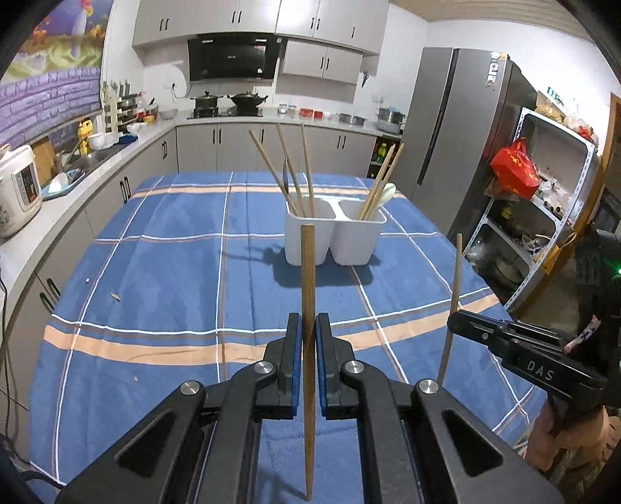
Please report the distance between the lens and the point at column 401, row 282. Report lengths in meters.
around 0.398 m
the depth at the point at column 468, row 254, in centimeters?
around 158.8 cm
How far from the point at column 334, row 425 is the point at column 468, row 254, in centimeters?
around 186.0 cm
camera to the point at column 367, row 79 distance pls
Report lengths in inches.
around 86.4 in
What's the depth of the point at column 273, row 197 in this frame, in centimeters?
around 56.6 cm
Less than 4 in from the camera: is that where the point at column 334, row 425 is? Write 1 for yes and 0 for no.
0
